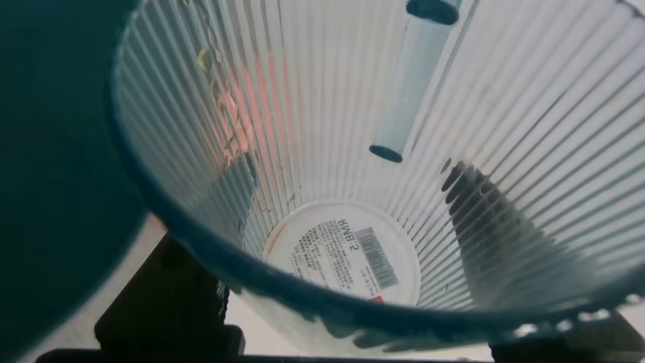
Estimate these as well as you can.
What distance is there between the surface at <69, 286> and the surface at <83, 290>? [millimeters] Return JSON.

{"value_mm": 5}

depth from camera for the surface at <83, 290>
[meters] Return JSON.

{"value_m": 0.132}

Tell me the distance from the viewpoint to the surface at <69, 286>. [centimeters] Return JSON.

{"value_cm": 13.0}

